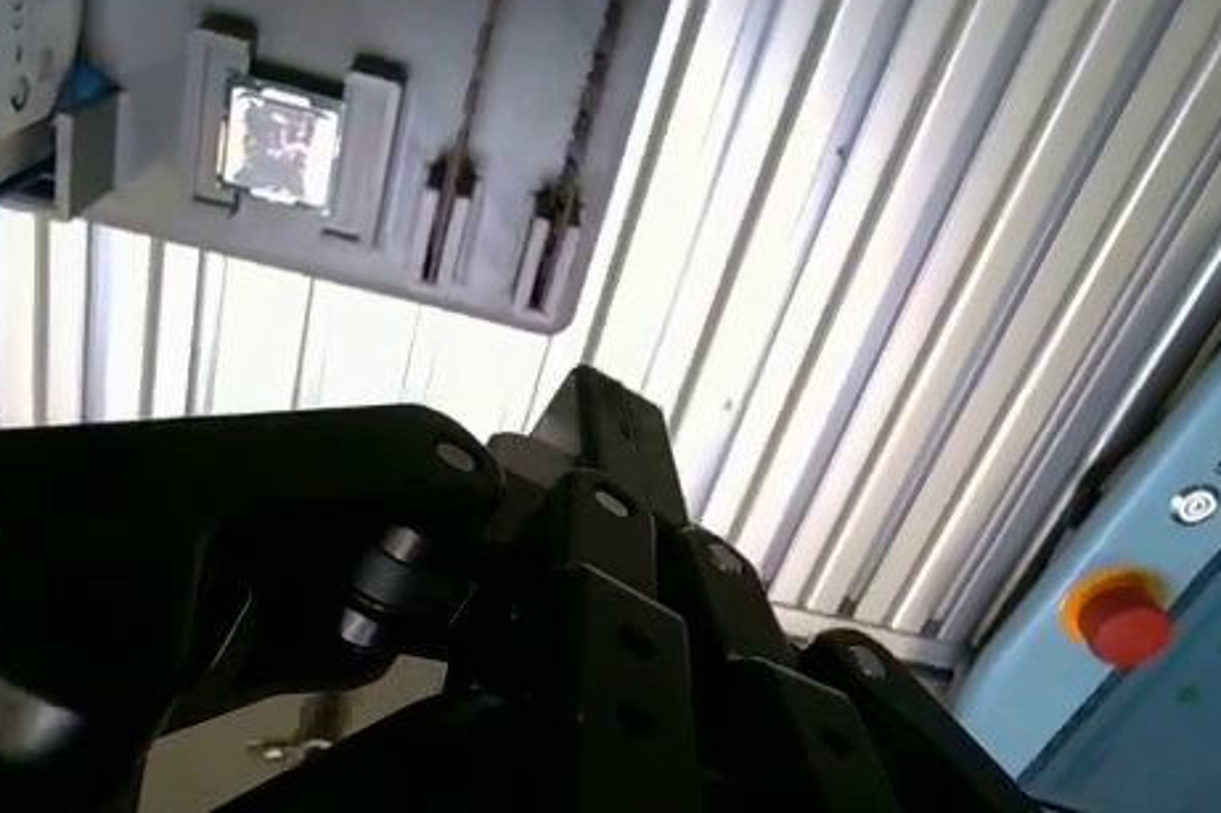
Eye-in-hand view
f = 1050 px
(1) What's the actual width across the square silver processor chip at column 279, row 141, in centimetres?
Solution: Approx. 3.6 centimetres.
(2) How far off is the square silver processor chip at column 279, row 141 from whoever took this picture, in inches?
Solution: Approx. 12.9 inches.
